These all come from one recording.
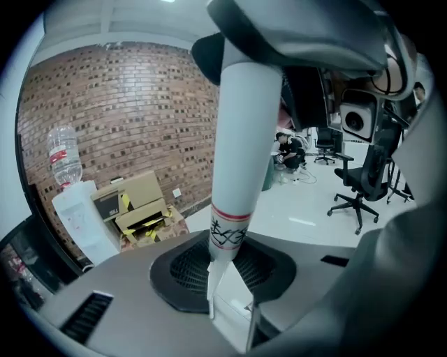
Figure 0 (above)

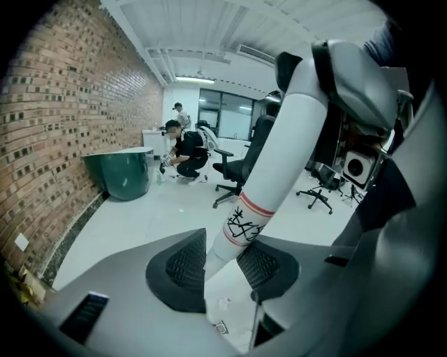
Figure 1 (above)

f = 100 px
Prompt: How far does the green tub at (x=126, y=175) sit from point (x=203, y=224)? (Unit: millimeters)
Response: 974 millimeters.

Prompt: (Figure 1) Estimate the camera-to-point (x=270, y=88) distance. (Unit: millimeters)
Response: 3399 millimeters.

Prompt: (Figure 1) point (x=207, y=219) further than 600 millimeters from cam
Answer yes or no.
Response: Yes.

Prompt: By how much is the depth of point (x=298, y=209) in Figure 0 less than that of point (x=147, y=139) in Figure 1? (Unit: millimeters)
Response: 1119 millimeters.

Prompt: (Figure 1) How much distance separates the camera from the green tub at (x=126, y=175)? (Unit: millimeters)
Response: 899 millimeters.

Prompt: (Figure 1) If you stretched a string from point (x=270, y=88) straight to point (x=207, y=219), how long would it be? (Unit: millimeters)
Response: 5207 millimeters.

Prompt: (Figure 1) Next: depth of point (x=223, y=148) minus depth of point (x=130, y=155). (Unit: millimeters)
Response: 3799 millimeters.

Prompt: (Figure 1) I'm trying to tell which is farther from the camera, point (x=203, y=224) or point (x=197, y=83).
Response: Point (x=197, y=83).

